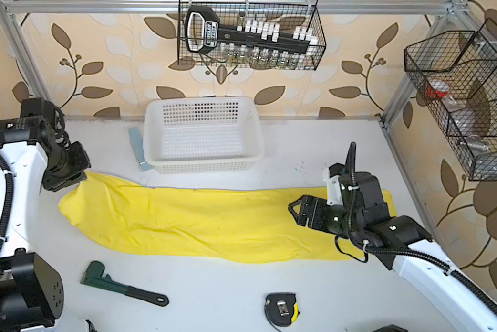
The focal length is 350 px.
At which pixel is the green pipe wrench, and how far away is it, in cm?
(95, 275), 86.7 cm
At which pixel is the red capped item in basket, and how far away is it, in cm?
(437, 89), 82.6 cm
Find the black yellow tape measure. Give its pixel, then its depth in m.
(282, 310), 0.804 m
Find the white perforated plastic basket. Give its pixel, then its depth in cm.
(180, 134), 119.0 cm
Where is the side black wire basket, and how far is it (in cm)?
(481, 91), 81.7 cm
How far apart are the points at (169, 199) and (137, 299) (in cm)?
28.1
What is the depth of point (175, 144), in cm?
116.0
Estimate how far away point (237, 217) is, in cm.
96.2
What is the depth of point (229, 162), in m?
1.02
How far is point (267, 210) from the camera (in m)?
0.99
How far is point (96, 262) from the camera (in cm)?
89.2
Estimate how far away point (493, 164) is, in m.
0.66
